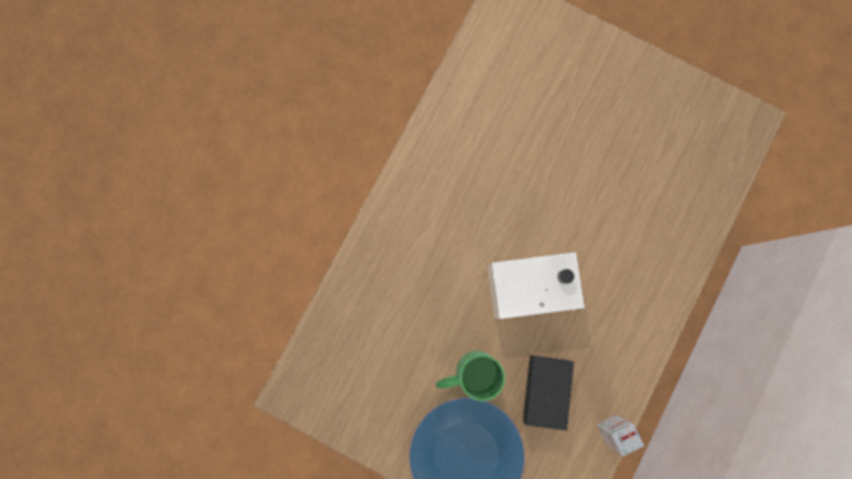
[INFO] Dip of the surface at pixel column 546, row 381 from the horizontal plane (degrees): 0 degrees
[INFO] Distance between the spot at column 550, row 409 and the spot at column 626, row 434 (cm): 11.7 cm
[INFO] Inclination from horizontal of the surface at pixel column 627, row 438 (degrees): 0 degrees
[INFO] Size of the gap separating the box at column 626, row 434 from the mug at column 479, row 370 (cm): 17.7 cm
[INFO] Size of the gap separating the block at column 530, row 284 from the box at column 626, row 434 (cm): 18.5 cm
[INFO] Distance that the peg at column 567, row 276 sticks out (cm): 1.9 cm
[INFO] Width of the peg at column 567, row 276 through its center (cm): 2.3 cm
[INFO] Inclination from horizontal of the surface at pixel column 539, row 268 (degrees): 0 degrees
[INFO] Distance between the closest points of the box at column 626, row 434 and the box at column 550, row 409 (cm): 5.6 cm
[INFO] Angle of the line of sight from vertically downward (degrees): 6 degrees
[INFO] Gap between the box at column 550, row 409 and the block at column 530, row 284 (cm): 6.6 cm
